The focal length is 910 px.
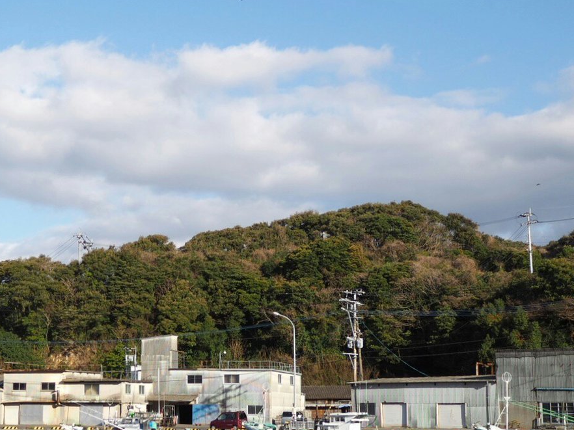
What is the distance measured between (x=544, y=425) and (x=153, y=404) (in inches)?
1279

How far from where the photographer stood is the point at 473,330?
77155 mm

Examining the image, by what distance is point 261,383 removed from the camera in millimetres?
72723

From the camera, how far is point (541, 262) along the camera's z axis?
81469mm

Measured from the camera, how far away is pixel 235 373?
7330 centimetres

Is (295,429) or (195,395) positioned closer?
(295,429)

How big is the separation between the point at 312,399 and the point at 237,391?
24.0 ft

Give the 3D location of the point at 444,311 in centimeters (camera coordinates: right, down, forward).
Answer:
(1309, 825, 7870)

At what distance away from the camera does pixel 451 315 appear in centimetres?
7819

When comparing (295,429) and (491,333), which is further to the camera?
(491,333)

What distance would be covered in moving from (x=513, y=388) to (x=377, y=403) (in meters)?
9.69

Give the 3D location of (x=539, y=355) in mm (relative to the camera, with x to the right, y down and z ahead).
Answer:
(16705, 9445, 62953)

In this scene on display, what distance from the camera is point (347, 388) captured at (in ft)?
250

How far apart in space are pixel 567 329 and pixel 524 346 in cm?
359

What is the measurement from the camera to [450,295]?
269 feet

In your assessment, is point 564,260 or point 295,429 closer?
point 295,429

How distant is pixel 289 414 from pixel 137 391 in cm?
1328

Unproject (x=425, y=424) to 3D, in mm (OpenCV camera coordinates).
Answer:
(9636, 14843, 65470)

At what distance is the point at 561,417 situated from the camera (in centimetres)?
5904

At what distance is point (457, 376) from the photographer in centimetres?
7441

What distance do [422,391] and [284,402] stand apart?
12.8 meters
